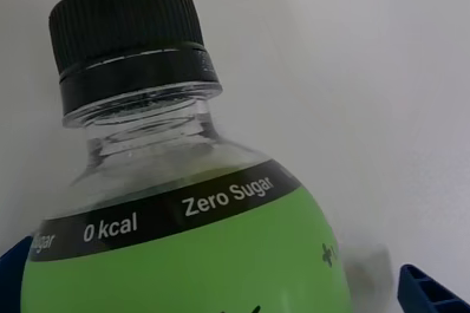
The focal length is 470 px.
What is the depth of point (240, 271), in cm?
6.9
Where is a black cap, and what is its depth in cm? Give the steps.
Pixel: (98, 43)
Endpoints: (54, 55), (199, 25)
Size in the image = √((199 − 54)² + (55 − 25)²) = 148 px
Real size ≈ 2.9 cm
Distance = focal length × real size ÷ size in the image = 470 × 2.9 ÷ 148 = 9.2 cm
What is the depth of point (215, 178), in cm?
7.7
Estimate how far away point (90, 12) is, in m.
0.085
